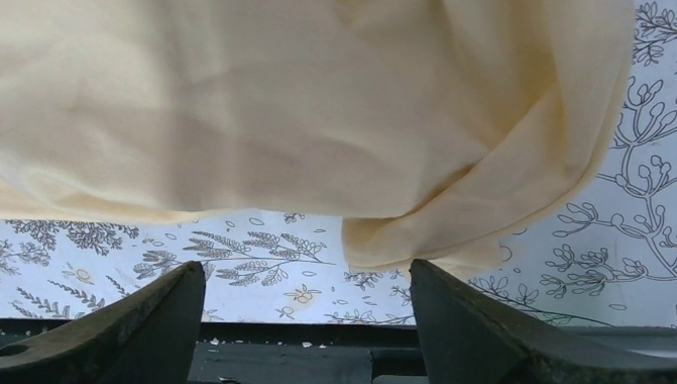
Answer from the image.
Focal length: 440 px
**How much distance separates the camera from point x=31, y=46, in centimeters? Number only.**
14.9

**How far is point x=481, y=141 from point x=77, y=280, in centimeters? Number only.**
22.7

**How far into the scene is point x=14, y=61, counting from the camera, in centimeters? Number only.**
15.2

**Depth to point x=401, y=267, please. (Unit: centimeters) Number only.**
17.9

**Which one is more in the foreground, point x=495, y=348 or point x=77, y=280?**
point x=495, y=348

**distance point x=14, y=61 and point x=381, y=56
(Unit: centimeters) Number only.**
13.2

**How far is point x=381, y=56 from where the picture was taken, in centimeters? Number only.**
14.3

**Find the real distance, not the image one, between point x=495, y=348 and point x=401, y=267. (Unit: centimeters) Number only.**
9.7

